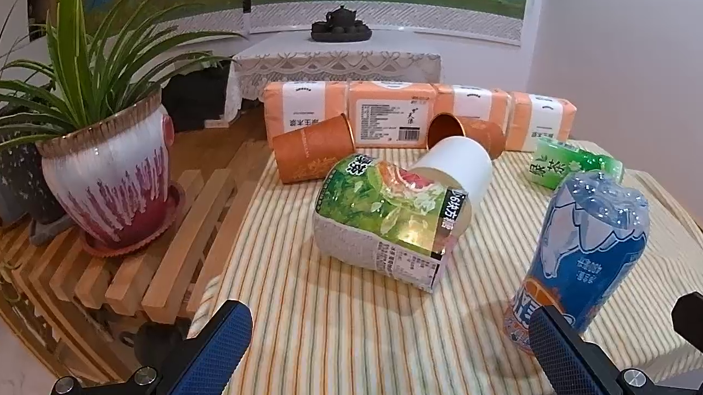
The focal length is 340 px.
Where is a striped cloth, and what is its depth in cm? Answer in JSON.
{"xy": [357, 361], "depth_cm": 20.7}
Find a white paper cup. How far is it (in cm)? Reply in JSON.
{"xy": [458, 163], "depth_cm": 29.1}
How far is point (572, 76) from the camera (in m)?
1.375
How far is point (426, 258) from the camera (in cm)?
21.8
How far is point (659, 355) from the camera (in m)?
0.202
